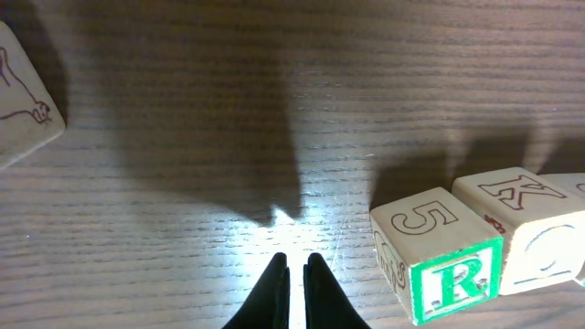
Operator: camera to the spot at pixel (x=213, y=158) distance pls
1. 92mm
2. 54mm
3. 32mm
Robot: 1.
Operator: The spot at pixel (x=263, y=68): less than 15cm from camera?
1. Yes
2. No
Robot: 1.
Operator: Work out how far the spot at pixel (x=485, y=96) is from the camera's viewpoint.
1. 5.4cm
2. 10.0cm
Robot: 2.
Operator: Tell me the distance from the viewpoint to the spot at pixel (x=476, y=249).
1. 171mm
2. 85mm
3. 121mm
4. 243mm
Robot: 2.
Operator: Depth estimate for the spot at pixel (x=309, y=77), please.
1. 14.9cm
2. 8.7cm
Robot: 2.
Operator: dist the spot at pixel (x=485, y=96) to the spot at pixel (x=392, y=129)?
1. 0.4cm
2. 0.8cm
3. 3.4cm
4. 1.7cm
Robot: 3.
